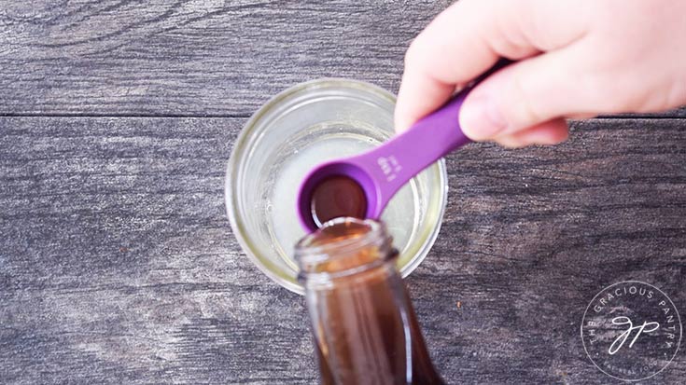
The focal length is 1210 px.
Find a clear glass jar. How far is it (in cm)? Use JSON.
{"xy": [311, 144], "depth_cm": 46.4}
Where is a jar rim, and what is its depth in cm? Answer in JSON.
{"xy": [239, 172], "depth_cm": 43.7}
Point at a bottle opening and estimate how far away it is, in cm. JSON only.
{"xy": [344, 247], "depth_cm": 37.3}
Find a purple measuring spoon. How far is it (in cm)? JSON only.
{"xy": [394, 158], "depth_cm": 39.4}
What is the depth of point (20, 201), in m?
0.476
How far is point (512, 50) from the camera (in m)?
0.392
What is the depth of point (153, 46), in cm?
47.1
